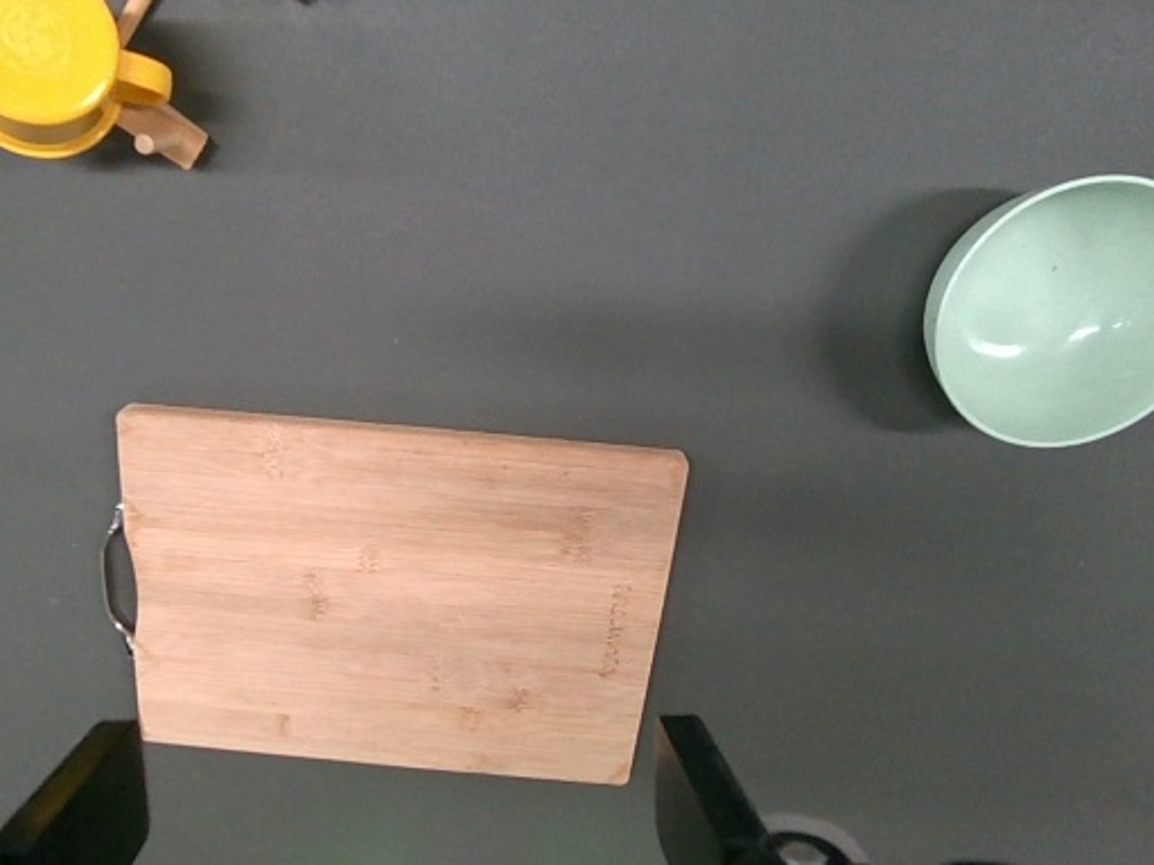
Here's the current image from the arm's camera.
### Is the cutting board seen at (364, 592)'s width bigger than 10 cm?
Yes.

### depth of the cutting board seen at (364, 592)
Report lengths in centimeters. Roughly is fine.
Its depth is about 54 cm.

